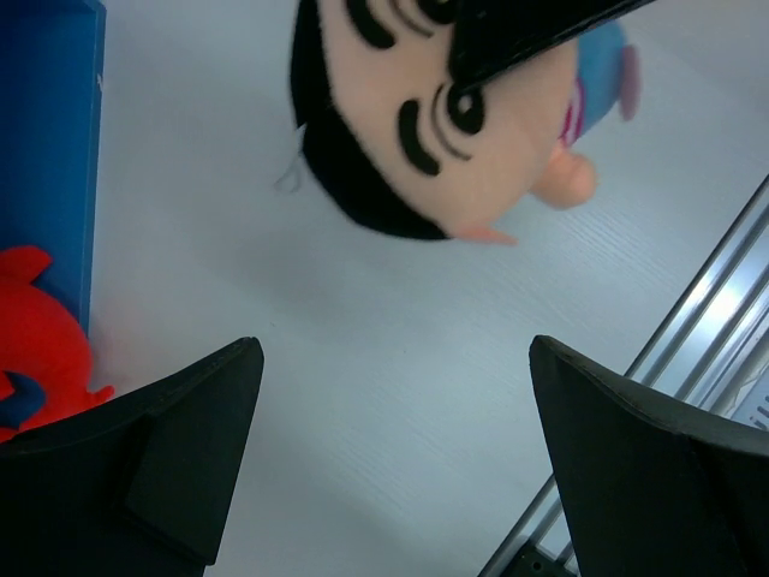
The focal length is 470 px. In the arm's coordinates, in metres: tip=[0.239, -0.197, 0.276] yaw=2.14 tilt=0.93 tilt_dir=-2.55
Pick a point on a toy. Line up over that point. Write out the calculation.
Toy: at (43, 343)
Spot straight below the gripper: (408, 328)
Gap right in the image ≈ -0.282 m
Gap up in the image ≈ -0.009 m
Image right, in the arm's axes = (cos(yaw), sin(yaw)) = (cos(2.14), sin(2.14)) = (-0.539, 0.842)
Image up, in the arm's axes = (-sin(yaw), cos(yaw)) = (-0.842, -0.539)
Move = gap right × image right + gap up × image up = -0.282 × (-0.539, 0.842) + (-0.009) × (-0.842, -0.539) = (0.160, -0.233) m
New position = tip + move = (0.239, -0.197) + (0.160, -0.233) = (0.399, -0.430) m
Length of the move = √(0.160² + (-0.233)²) = 0.283 m
Lined up to begin with (within 0.02 m)? 0.283 ≥ 0.02, so no
